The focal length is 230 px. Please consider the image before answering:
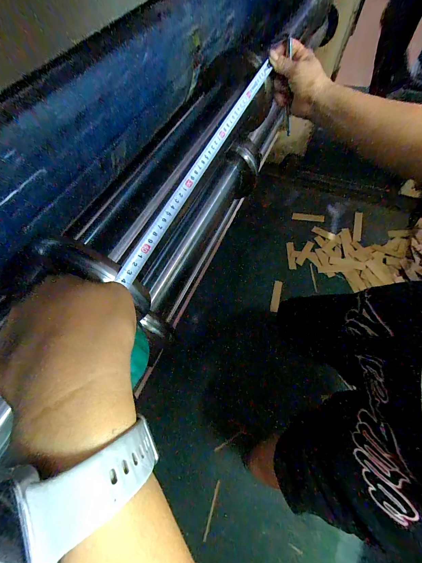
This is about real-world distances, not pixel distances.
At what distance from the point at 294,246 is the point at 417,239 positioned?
0.64 m

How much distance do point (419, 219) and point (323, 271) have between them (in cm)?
58.1

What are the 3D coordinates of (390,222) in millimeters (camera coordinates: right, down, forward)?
(1007, -329, 1289)

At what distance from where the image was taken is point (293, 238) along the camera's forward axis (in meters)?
1.34

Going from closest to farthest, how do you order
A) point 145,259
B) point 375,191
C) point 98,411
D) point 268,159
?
1. point 98,411
2. point 145,259
3. point 268,159
4. point 375,191

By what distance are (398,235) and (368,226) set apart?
6.18 inches

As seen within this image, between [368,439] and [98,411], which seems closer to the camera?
[98,411]

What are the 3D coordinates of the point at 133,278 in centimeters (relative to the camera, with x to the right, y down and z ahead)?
(-7.6, -0.3, 22.4)

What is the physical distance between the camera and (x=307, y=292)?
129.3 centimetres

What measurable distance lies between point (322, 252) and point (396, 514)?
3.780 feet

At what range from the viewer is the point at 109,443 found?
89 millimetres

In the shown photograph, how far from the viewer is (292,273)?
132.4 cm

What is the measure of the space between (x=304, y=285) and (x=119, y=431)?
52.82 inches

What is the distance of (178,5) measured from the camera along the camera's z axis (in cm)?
30.5

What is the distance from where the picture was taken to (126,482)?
8.6 centimetres

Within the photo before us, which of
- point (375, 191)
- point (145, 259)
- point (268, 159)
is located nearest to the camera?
point (145, 259)

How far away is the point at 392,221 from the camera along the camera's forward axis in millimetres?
1285

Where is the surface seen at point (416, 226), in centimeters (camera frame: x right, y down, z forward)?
(112.6, -30.1, 125.6)

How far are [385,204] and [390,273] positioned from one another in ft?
1.29

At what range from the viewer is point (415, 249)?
123.8cm

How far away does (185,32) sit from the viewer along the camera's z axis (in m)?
0.36

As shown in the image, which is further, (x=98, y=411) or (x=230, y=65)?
(x=230, y=65)

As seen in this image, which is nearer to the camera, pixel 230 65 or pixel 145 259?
pixel 145 259
